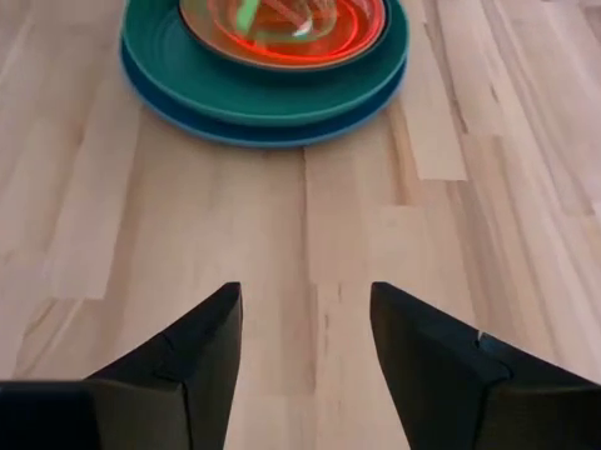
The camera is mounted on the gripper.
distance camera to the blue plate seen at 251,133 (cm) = 32
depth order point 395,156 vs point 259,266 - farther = point 395,156
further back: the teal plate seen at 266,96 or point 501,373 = teal plate seen at 266,96
